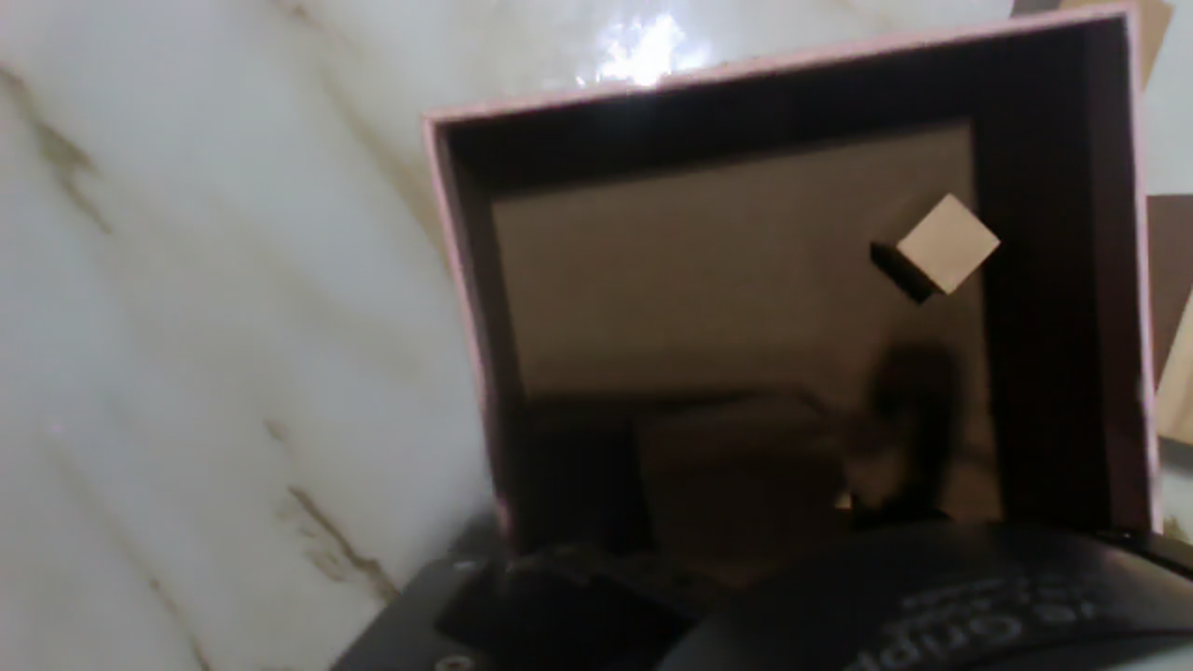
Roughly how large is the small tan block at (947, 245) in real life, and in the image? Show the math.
Actual size ~ 2.0 cm
Endpoints: (922, 271), (976, 217)
Size in pixels = sqrt((976 - 922)**2 + (271 - 217)**2) = 76 px
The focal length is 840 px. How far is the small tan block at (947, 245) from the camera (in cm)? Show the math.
Distance = focal length * actual size / size in pixels = 840 * 2.0 / 76 = 22.1 cm
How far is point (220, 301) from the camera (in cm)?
25.2
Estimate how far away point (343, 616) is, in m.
0.26
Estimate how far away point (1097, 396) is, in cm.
20.2
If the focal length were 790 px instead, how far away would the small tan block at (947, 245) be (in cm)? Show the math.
Distance = focal length * actual size / size in pixels = 790 * 2.0 / 76 = 20.8 cm
